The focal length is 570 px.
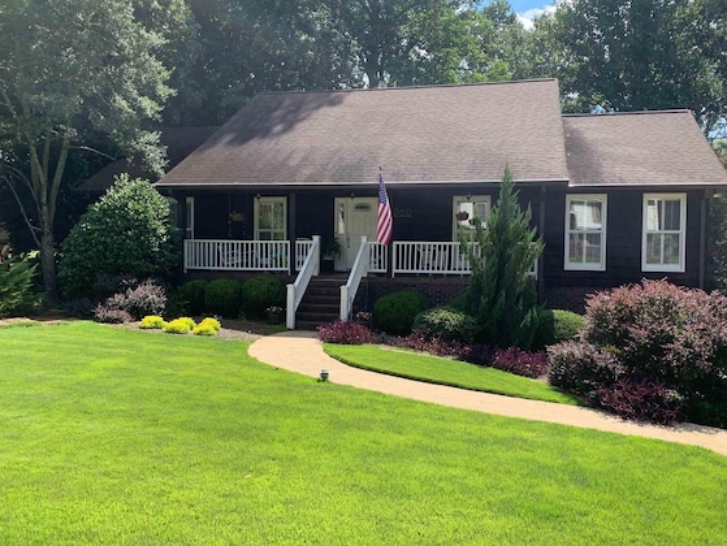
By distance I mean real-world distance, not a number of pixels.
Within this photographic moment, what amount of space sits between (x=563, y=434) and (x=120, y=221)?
41.4 ft

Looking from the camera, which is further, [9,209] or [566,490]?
[9,209]

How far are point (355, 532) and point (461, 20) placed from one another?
34.8 m

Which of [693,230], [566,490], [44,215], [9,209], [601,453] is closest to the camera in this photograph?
[566,490]

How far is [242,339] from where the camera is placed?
12075 millimetres

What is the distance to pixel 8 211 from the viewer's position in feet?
68.9

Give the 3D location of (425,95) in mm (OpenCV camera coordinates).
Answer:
(2164, -6141, 19515)

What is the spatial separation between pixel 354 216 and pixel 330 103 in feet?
16.8

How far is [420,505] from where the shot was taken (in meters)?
4.41

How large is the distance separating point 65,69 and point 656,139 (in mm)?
16855

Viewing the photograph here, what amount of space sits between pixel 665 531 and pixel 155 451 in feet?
14.0

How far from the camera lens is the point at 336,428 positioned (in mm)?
6183

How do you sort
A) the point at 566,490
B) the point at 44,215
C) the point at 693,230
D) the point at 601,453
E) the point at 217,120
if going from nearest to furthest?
1. the point at 566,490
2. the point at 601,453
3. the point at 693,230
4. the point at 44,215
5. the point at 217,120

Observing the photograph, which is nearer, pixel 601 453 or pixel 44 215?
pixel 601 453

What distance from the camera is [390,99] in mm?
19623

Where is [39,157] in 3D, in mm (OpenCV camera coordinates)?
(-11412, -4070, 20451)

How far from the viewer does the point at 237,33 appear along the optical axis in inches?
1145

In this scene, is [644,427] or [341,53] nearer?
[644,427]

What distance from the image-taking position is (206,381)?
8046 mm

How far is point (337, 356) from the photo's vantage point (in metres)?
10.5

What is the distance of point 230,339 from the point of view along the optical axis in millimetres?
12005

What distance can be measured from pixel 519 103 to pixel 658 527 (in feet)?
51.4

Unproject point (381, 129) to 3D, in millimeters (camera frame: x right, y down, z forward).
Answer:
(575, -4491, 17698)
